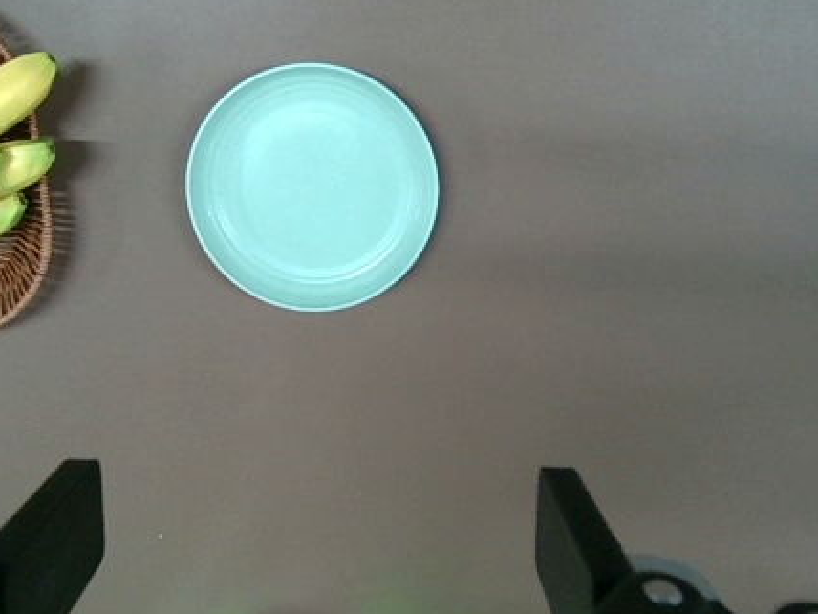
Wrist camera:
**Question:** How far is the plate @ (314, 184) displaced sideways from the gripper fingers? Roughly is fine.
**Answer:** Maybe 3 cm left.

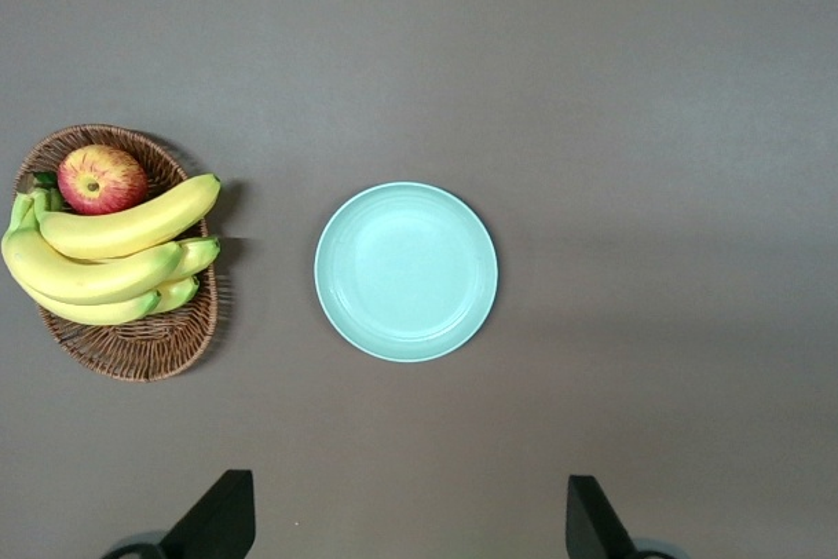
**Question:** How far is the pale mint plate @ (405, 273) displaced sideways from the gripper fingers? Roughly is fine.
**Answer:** Maybe 3 cm left.

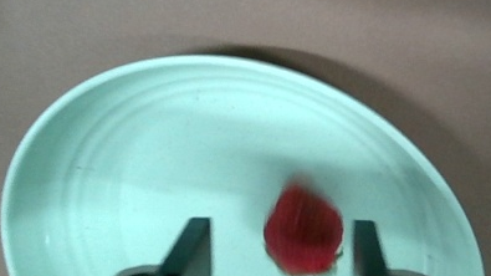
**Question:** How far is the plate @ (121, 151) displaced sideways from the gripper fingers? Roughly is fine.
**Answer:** Maybe 7 cm left.

